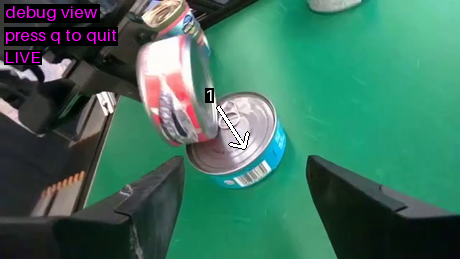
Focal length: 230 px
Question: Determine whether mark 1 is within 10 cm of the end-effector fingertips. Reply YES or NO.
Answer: YES

